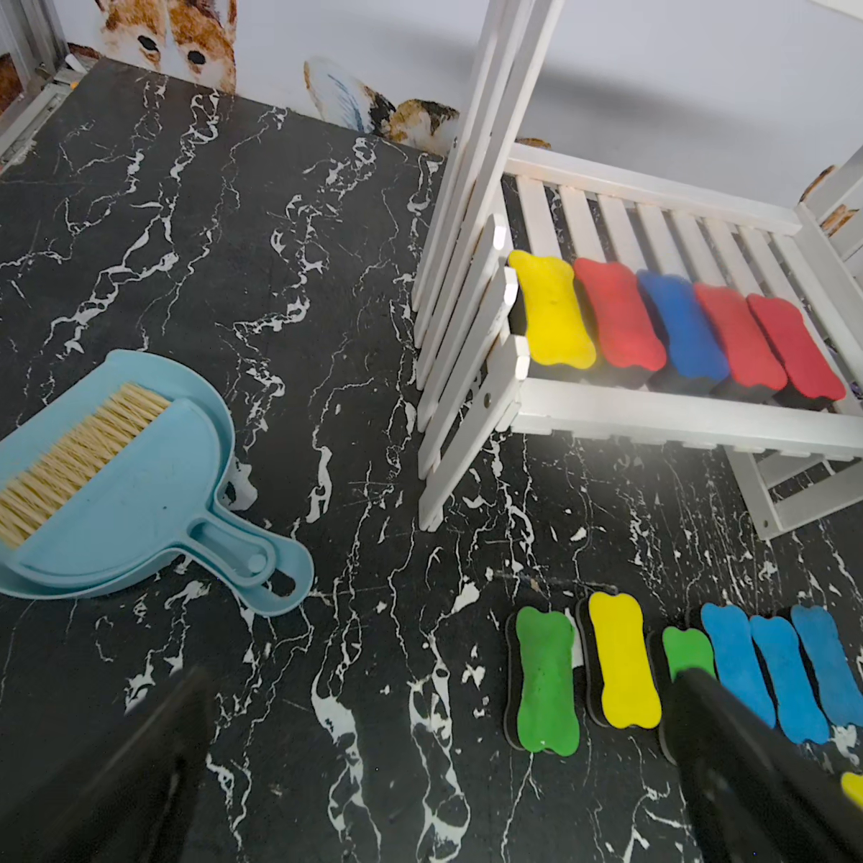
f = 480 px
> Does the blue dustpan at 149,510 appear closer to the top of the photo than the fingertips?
yes
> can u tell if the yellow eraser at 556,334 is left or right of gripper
right
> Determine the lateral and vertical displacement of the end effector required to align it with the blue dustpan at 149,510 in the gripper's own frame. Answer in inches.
left: 6.5, down: 3.0
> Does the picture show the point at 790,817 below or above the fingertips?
below
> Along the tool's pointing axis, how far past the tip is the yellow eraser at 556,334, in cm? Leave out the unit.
16.0
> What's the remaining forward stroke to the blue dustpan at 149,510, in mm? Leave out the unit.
158
